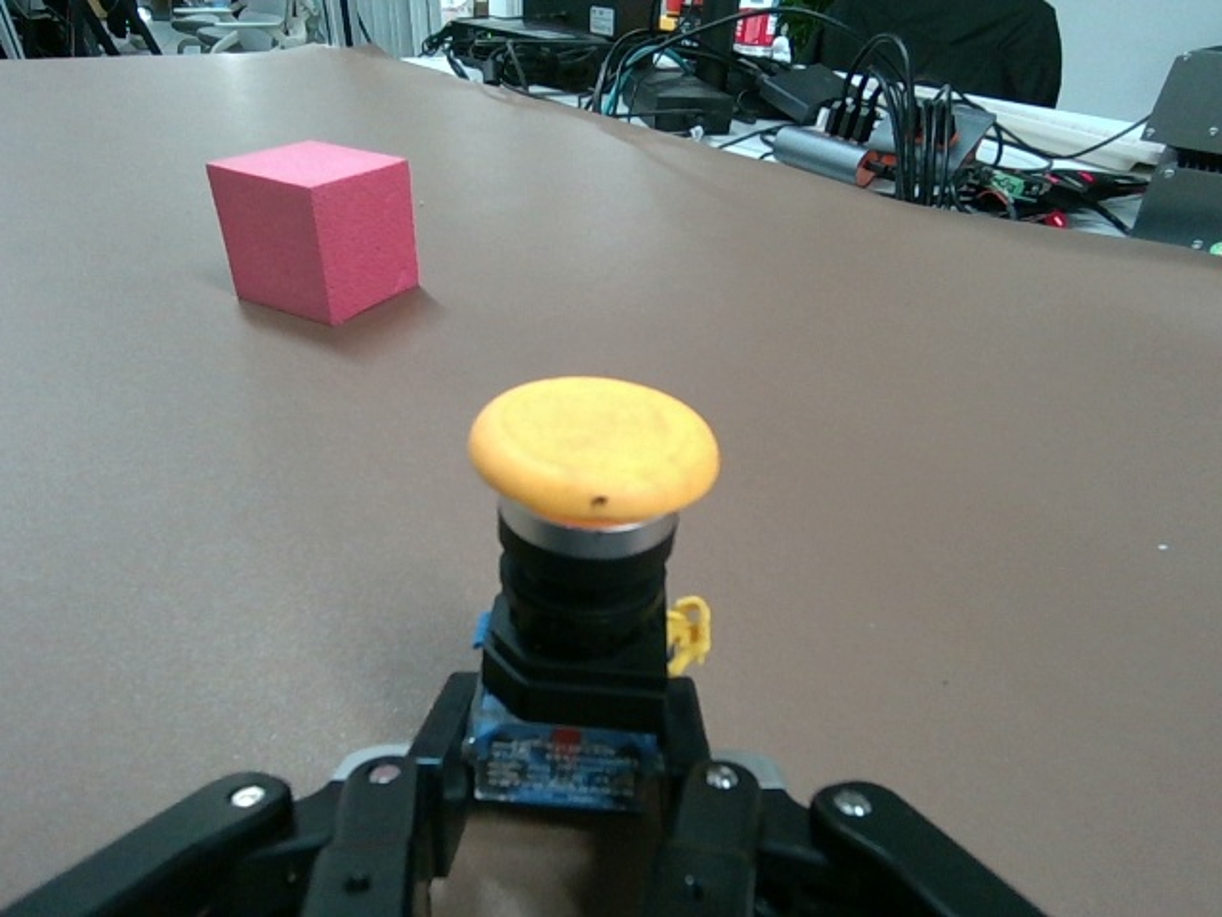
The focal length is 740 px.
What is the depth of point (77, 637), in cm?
17.6
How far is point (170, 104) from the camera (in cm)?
68.5
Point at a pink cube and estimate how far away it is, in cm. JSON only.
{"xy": [316, 214], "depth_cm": 29.2}
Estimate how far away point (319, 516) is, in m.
0.218
